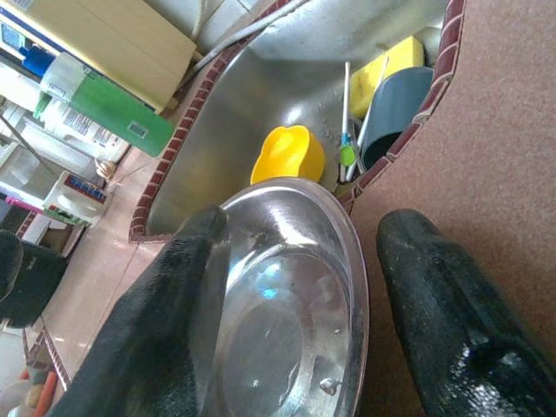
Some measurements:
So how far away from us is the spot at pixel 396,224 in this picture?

Roughly 9.7 centimeters from the viewpoint.

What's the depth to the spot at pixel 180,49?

Around 59.9 centimeters.

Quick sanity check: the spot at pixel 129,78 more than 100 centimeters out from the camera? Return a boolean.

False

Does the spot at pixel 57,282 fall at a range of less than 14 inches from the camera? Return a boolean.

False

